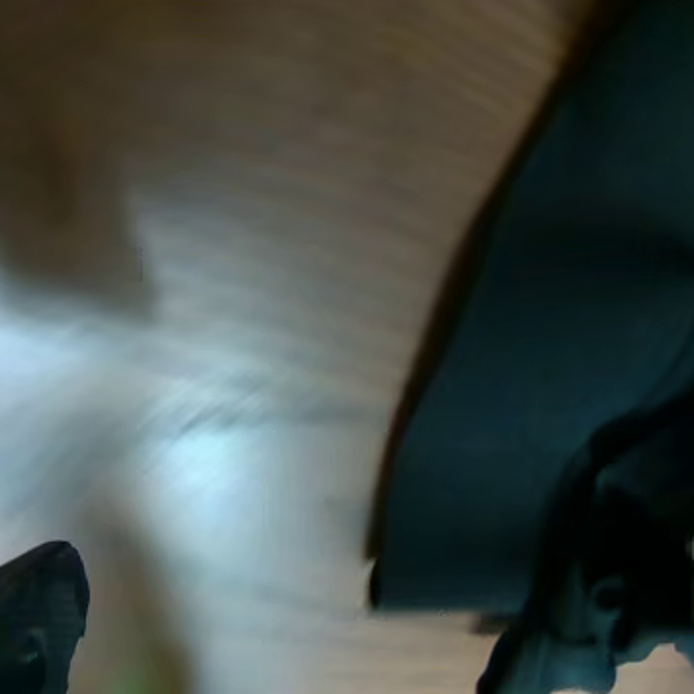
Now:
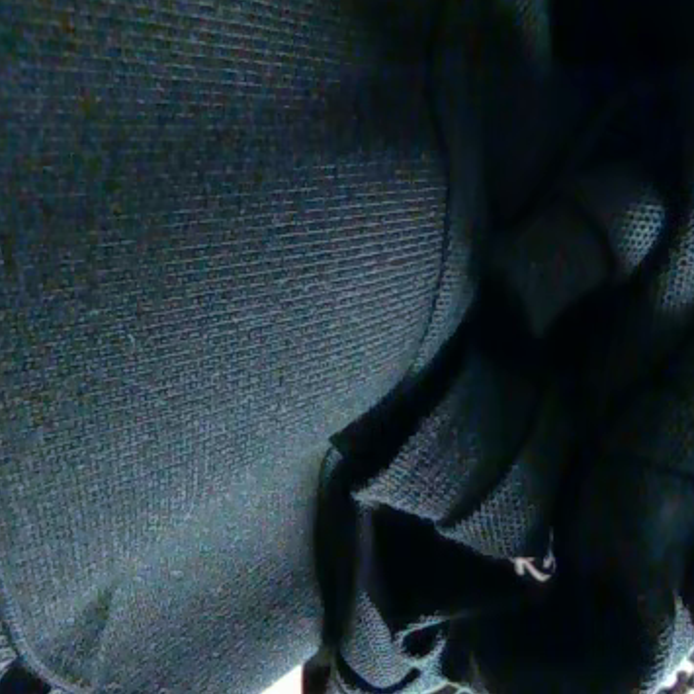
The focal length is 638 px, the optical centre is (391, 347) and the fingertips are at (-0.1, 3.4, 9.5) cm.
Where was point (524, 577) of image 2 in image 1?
[692, 563]
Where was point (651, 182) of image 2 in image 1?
out of view
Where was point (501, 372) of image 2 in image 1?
out of view
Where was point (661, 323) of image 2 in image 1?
out of view
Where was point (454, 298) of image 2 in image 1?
[689, 368]
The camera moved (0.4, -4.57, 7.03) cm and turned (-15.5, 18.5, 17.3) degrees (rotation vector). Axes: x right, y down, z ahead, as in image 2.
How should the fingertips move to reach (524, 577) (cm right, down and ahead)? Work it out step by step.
In image 1: (692, 563)
Lens distortion: small
Corrected for the turn = (692, 563) rotated by (15.5, -18.5, -17.3) degrees = (481, 316)
Parallax in y = 316 − 577 = -261 px
Pixels from centre = 316 − 347 = -31 px
Depth = (focal length × move down − pixels from centre × move ahead) ÷ parallax = (638 × (-4.57) − (-31) × 7.03) ÷ (-261) = (-2915.66 − (-217.93)) ÷ (-261) = -2697.73 ÷ (-261) = 10.3 cm
Right of the camera = (x − centre x) × depth ÷ focal length = (524 − 391) × 10.3 ÷ 638 = 2.1 cm
Down from the camera = (y − centre y) × depth ÷ focal length = (577 − 347) × 10.3 ÷ 638 = 3.7 cm
From the fingertips = (right, down, depth) − fingertips = (2.1, 3.7, 10.3) − (-0.1, 3.4, 9.5) = (2.2, 0.3, 0.8) cm
If I closed now, would that point be between the fingertips? maybe
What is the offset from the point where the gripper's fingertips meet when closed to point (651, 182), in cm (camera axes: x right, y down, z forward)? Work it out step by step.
In image 1: out of view, so can't triangulate
Estimated depth ≈ 8.6 cm
Right of the camera = (x − centre x) × depth ÷ focal length = (651 − 391) × 8.6 ÷ 638 = 3.5 cm
Down from the camera = (y − centre y) × depth ÷ focal length = (182 − 347) × 8.6 ÷ 638 = -2.2 cm
From the fingertips = (right, down, depth) − fingertips = (3.5, -2.2, 8.6) − (-0.1, 3.4, 9.5) = (3.6, -5.6, -0.9) cm
If I closed now, would that point be between the fingertips? no
